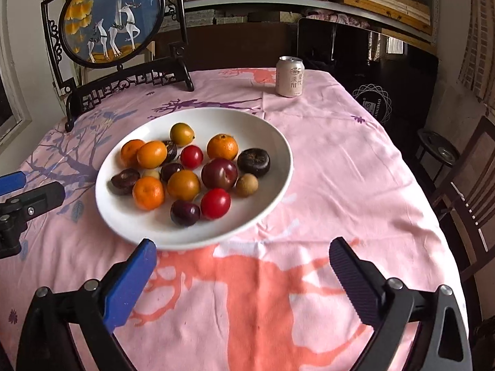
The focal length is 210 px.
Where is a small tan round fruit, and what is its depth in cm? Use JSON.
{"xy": [248, 183], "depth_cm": 22.7}
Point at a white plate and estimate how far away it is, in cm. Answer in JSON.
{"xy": [136, 225], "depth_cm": 20.8}
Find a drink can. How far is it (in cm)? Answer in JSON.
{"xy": [290, 69], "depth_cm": 40.9}
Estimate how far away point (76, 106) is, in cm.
44.3
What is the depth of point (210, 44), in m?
1.016
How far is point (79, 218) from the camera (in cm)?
22.3
